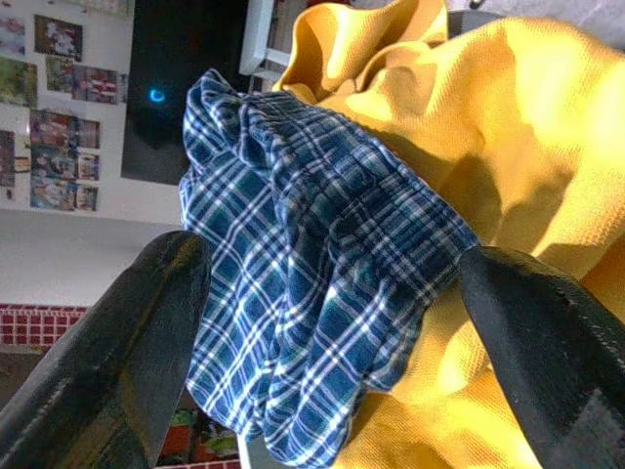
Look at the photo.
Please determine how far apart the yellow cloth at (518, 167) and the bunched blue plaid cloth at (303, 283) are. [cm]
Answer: approx 7.8 cm
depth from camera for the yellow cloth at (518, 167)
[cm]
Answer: Its depth is about 12.3 cm.
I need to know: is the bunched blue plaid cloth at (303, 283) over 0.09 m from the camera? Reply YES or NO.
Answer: YES
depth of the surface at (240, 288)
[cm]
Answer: 18.3 cm or so.
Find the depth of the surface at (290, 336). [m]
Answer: About 0.134 m from the camera.
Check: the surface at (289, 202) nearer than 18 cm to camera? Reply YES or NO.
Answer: YES
